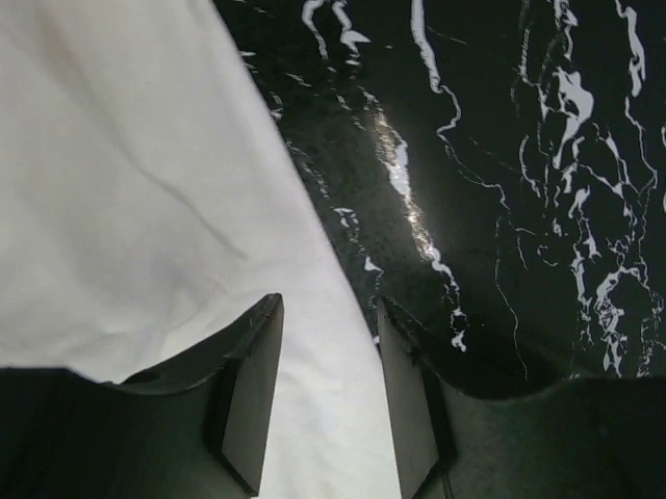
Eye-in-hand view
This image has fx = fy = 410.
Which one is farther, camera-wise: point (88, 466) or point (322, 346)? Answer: Point (322, 346) is deeper.
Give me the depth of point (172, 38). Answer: I'd say 6.6 inches.
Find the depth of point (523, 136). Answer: Roughly 9.4 inches.
